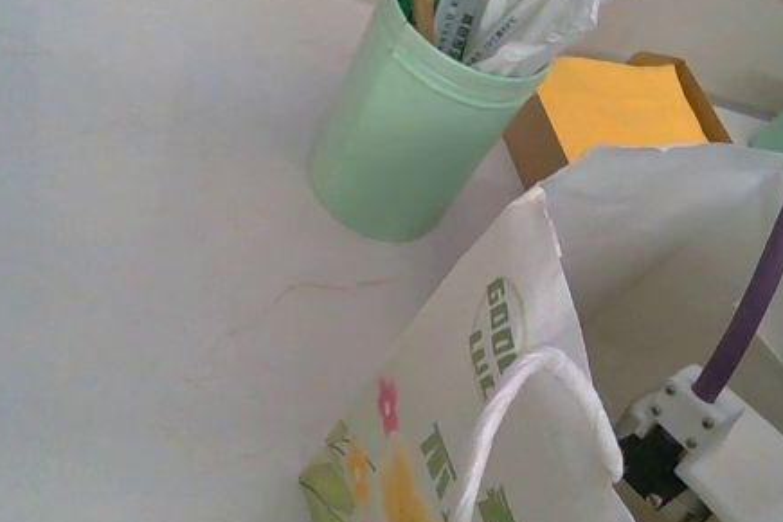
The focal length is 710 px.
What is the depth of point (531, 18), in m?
0.358
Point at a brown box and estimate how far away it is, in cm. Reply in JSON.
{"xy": [537, 152], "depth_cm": 55.9}
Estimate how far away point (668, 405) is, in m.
0.221
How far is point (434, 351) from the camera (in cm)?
19.7
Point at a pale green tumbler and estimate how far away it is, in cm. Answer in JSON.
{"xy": [416, 119], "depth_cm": 39.5}
